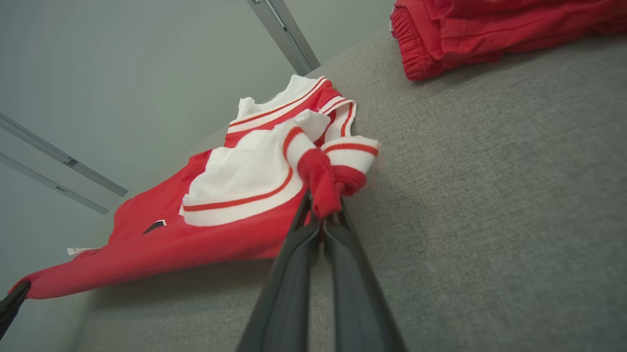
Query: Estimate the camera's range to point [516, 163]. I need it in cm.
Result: about 12.5 cm
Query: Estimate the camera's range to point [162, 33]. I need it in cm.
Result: about 62.0 cm
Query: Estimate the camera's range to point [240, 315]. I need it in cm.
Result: about 16.8 cm
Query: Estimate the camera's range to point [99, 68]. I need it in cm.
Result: about 67.5 cm
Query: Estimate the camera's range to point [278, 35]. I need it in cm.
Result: about 63.0 cm
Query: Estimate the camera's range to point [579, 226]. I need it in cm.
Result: about 9.8 cm
